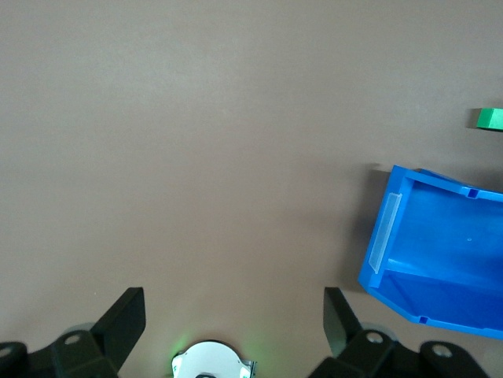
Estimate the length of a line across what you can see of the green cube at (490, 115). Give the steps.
Physical size: about 3.6 cm
Endpoints: (490, 108), (490, 128)
Apparent size = 128 - 108 = 20 px
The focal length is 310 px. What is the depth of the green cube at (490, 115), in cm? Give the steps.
Distance from the camera = focal length * physical size / apparent size = 310 * 3.6 / 20 = 55.8 cm
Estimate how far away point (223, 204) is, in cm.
63.3
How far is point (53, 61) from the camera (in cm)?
58.2
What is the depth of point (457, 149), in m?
0.577
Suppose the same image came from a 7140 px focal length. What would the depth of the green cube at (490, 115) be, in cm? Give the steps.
Distance from the camera = focal length * physical size / apparent size = 7140 * 3.6 / 20 = 1285.2 cm
